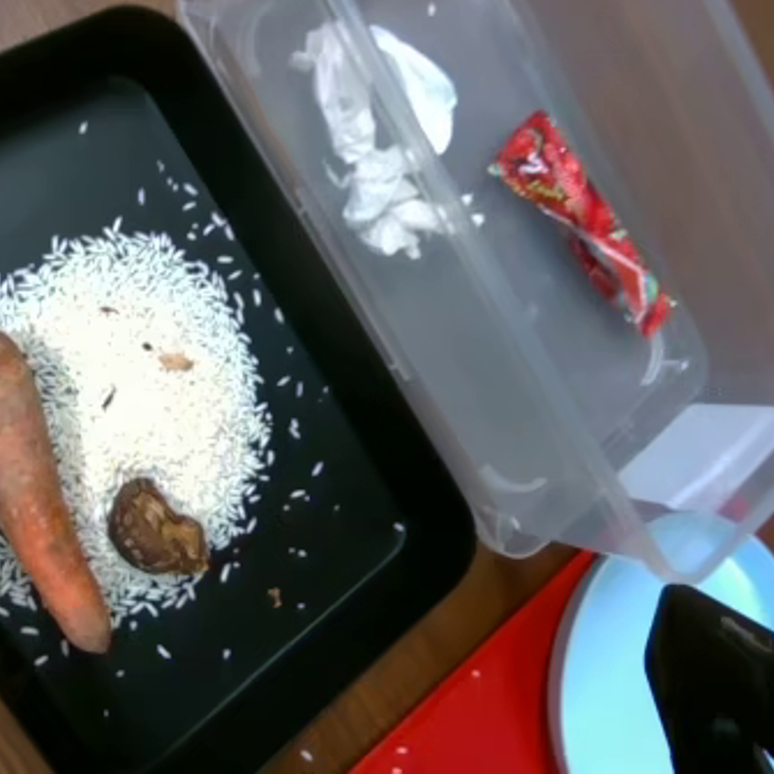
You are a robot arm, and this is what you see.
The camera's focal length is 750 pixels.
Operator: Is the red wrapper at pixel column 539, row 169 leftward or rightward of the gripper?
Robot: right
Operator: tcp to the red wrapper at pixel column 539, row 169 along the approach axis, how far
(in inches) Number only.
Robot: 12.4
